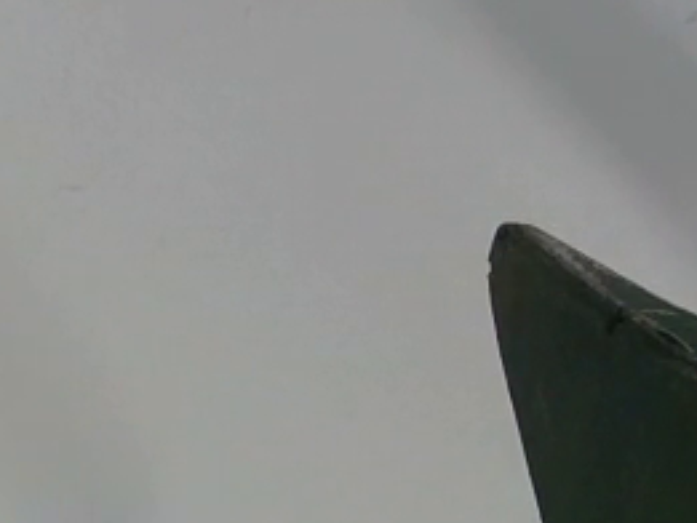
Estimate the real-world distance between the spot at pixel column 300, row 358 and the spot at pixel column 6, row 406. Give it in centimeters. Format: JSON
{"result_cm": 11.8}
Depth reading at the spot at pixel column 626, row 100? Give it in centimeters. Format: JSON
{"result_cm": 52.6}
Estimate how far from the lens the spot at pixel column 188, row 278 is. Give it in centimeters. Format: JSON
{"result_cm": 42.5}
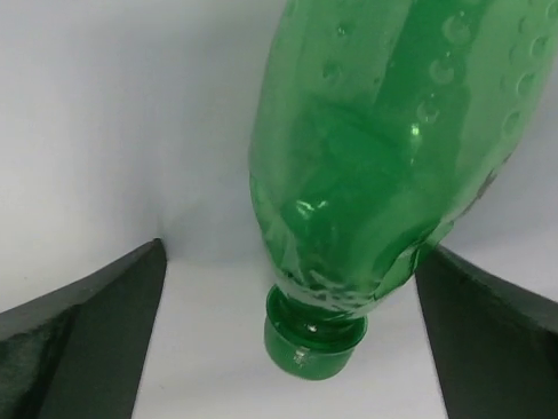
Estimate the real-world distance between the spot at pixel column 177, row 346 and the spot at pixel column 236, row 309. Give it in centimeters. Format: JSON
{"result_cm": 2.7}
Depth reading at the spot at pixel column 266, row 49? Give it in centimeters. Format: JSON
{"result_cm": 12.9}
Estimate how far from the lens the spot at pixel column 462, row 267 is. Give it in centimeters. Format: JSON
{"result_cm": 11.2}
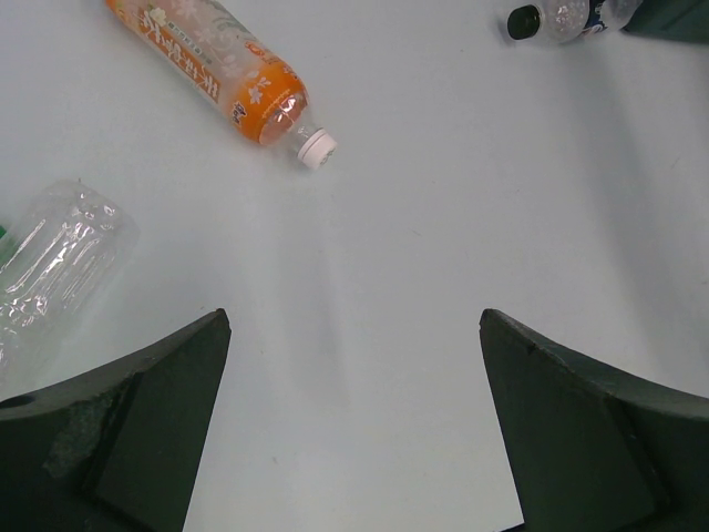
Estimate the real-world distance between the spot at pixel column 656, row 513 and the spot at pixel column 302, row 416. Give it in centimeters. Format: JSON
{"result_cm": 29.5}
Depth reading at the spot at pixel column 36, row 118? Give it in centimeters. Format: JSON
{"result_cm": 33.0}
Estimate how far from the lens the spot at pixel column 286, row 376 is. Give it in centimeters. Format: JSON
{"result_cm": 33.7}
